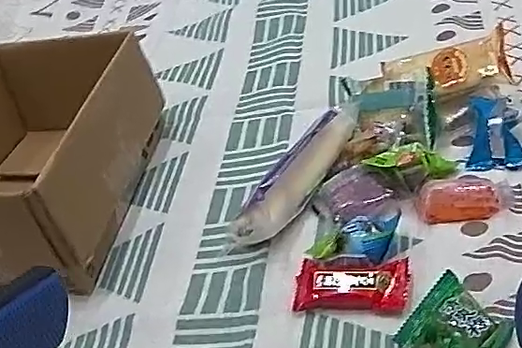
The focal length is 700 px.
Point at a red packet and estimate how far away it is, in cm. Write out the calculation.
Position in the image: (349, 283)
Edge pixels: (295, 286), (410, 286)
Size in pixels = 410 - 295 = 115 px
Physical size ~ 7.1 cm
Distance from the camera = focal length * physical size / size in pixels = 700 * 7.1 / 115 = 43.2 cm
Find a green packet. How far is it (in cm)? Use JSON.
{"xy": [459, 328], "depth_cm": 35.1}
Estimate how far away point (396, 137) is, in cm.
48.6
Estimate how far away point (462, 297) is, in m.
0.369
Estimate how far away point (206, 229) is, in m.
0.496
